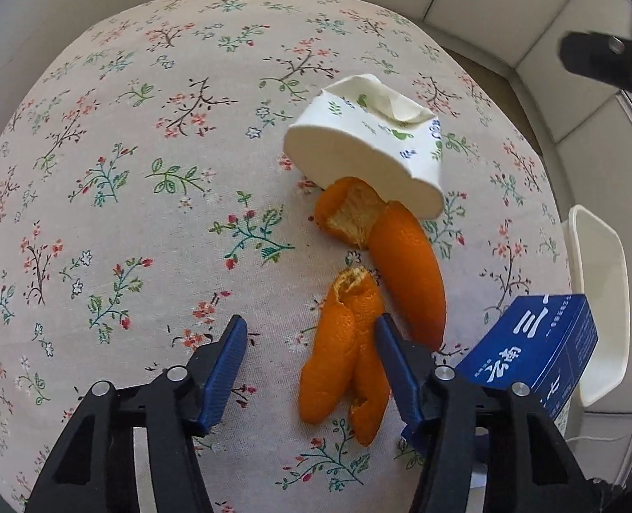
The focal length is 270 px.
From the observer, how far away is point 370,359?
0.373 ft

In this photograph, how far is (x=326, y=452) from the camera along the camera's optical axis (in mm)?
115

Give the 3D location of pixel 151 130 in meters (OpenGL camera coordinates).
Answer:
(-0.109, 0.083, -0.144)

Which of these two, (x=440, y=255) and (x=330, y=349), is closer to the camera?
(x=330, y=349)

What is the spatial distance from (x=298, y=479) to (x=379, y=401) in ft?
0.205

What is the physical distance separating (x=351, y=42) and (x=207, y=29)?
0.435ft

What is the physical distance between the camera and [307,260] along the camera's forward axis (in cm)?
14.0

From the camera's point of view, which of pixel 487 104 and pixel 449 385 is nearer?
pixel 449 385

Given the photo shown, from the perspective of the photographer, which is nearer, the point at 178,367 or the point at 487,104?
the point at 178,367

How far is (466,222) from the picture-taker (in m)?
0.163

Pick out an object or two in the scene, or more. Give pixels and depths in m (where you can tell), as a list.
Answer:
- floral tablecloth (134, 186): 0.135 m
- crushed white paper cup (366, 150): 0.112 m
- blue box (539, 355)

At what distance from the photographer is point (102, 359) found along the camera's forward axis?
0.352 ft

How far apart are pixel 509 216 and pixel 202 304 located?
0.716 feet

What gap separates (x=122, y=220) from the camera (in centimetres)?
12.9

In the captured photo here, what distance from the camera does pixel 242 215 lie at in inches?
5.55

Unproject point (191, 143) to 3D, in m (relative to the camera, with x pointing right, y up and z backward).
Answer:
(-0.077, 0.070, -0.147)

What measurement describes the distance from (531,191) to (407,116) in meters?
0.151

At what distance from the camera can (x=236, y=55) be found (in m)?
0.166
